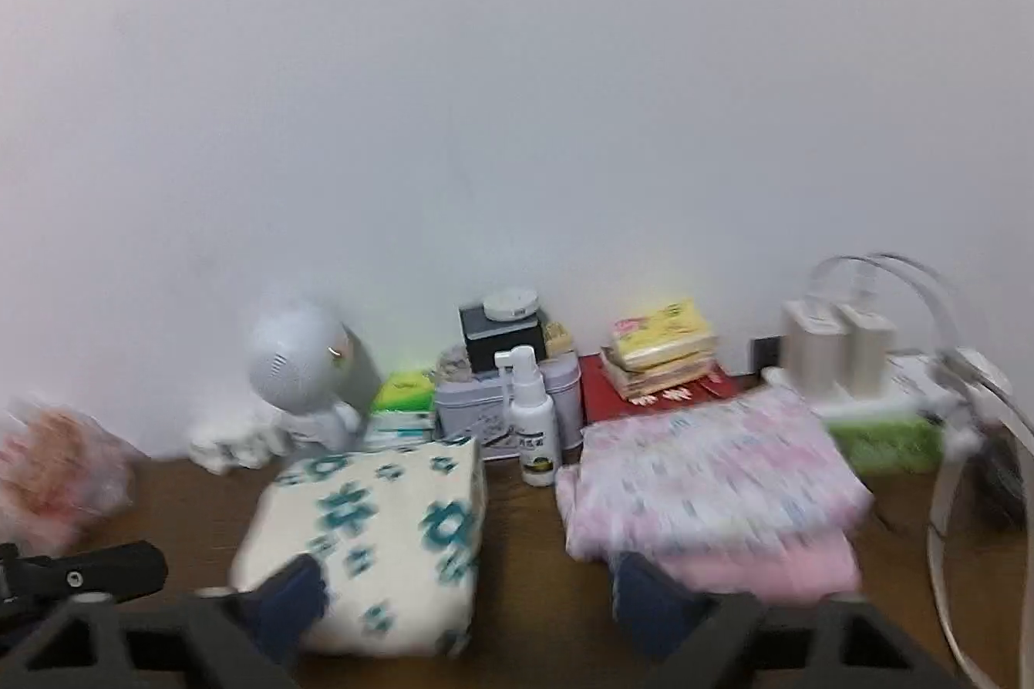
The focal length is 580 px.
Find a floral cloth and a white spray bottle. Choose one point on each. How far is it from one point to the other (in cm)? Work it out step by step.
Floral cloth: at (392, 596), depth: about 22.8 cm
White spray bottle: at (525, 401), depth: about 30.2 cm
Offset across the image: about 10.2 cm
Depth offset = 30.2 - 22.8 = 7.4 cm
Distance = sqrt(offset across the image^2 + depth offset^2) = sqrt(10.2^2 + 7.4^2) = 12.6 cm
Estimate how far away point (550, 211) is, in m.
0.348
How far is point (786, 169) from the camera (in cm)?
31.6
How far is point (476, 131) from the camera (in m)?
0.322
